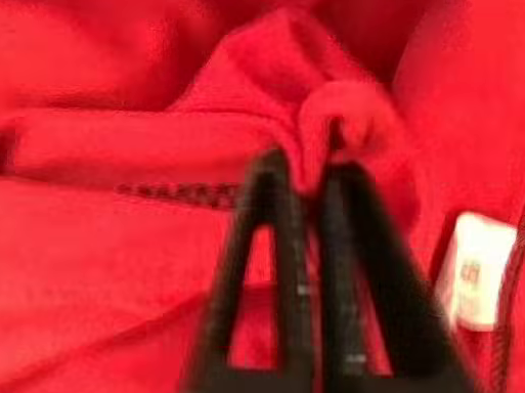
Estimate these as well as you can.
How far should the jaws open to grab the white label seen at 476,272?
Answer: 1.4 cm
